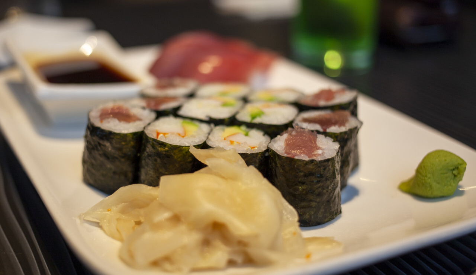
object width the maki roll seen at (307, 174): 3 cm
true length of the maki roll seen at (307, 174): 4 cm
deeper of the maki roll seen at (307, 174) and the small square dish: the small square dish
